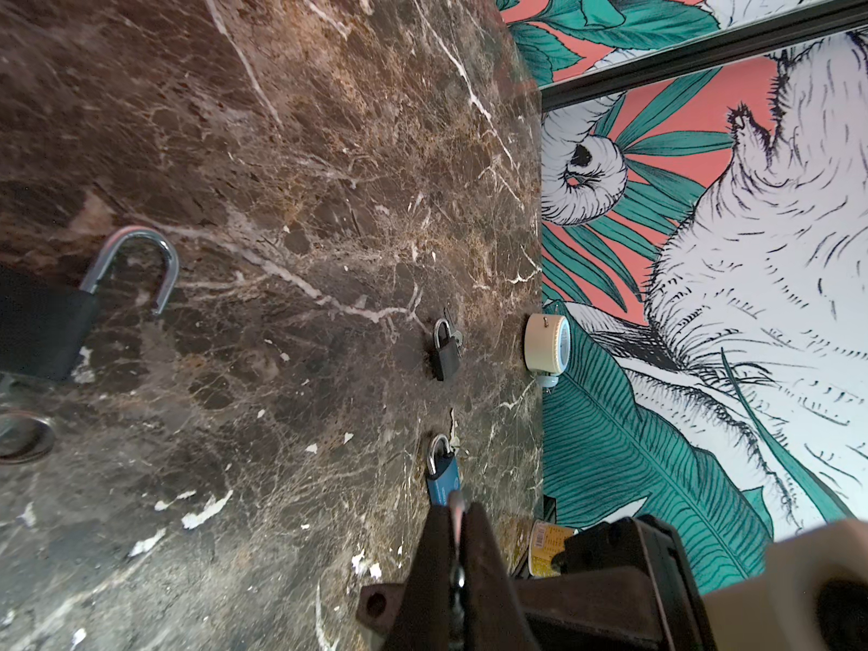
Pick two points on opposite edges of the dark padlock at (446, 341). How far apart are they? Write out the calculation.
True size ≈ 5.2 cm
Opposite edges: (446, 319), (446, 380)
Apparent size = 380 - 319 = 61 px
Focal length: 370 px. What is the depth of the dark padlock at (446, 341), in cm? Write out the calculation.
Depth = focal length × true size / apparent size = 370 × 5.2 / 61 = 31.5 cm
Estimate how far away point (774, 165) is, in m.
0.554
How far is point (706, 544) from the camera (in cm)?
58.8
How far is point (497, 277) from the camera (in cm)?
46.4
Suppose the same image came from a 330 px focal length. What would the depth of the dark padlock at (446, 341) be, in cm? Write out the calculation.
Depth = focal length × true size / apparent size = 330 × 5.2 / 61 = 28.1 cm
